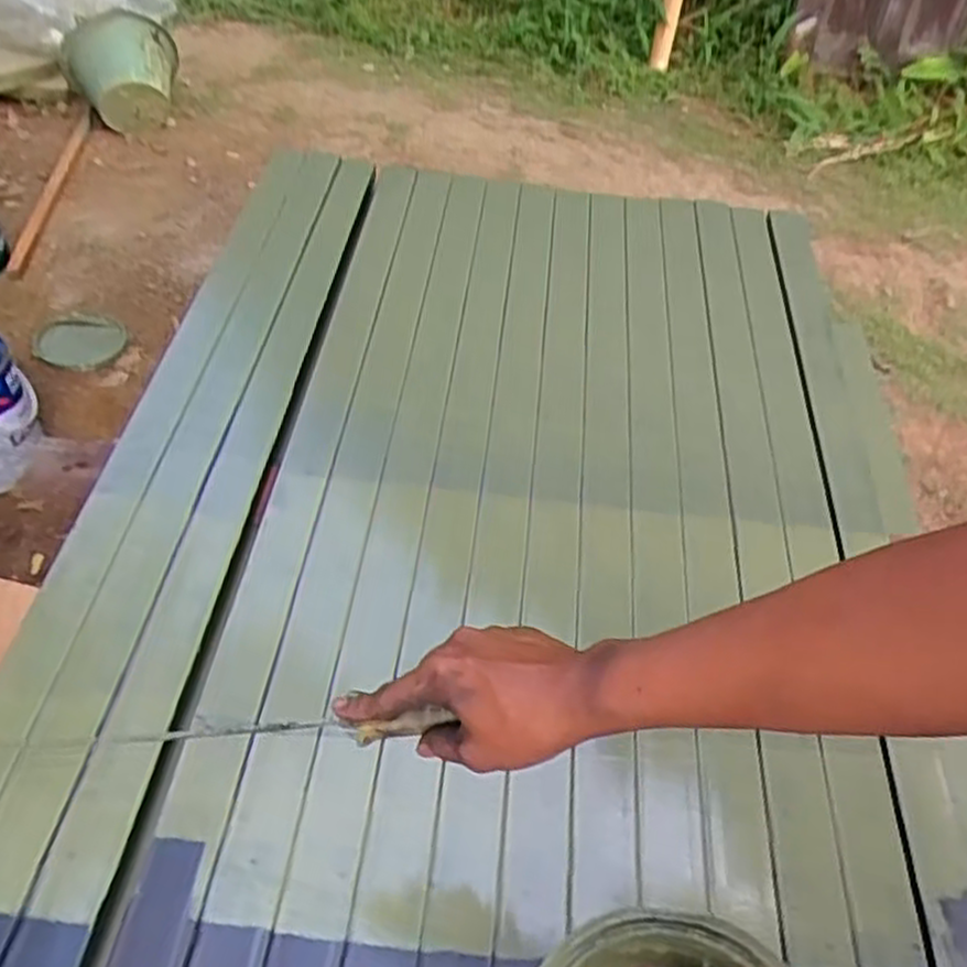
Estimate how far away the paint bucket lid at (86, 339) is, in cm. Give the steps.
Endpoints: (36, 335), (125, 349)
Physical size ~ 16.1 cm
Apparent size = sqrt((125 - 36)**2 + (349 - 335)**2) = 90 px
Focal length ~ 860 px
Distance = focal length * physical size / apparent size = 860 * 16.1 / 90 = 153.8 cm
